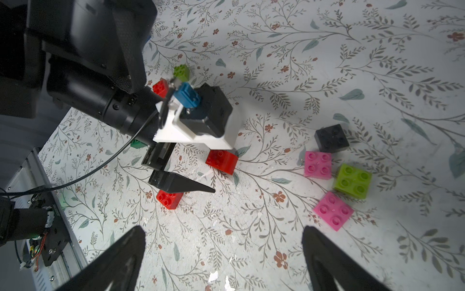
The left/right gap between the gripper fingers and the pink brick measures 13 centimeters to the right.
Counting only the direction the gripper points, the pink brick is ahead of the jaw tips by 8 centimeters.
